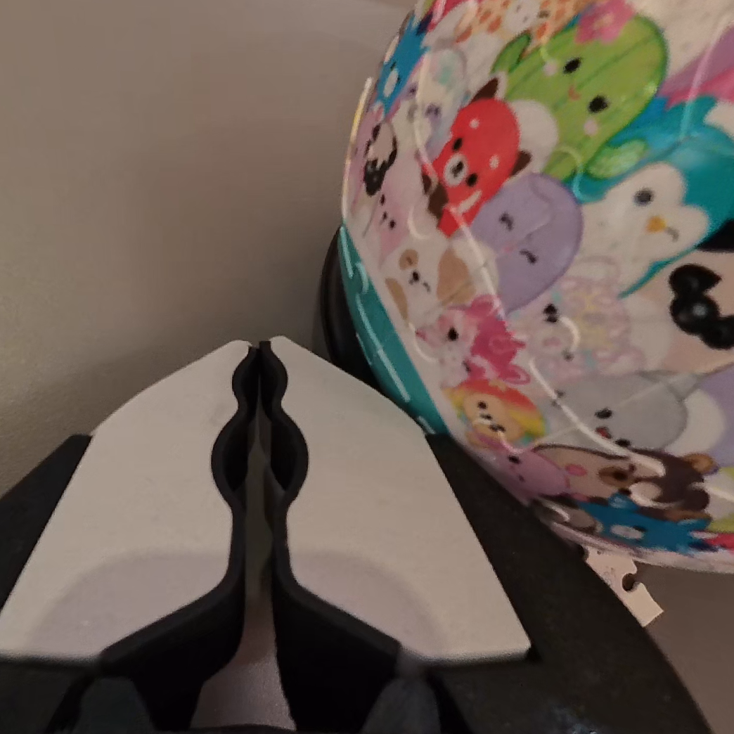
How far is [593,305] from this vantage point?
0.07 metres

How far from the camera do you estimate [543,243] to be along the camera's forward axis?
0.240 feet

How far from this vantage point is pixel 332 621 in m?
0.07

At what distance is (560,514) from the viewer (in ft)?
0.32

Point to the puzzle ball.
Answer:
(687, 187)

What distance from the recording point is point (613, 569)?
18.8cm

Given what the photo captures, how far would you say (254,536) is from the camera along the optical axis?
0.14 m

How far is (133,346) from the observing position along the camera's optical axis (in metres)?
0.13

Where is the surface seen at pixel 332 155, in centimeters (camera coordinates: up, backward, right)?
(6.3, -17.3, -1.2)

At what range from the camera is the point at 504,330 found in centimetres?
7.9
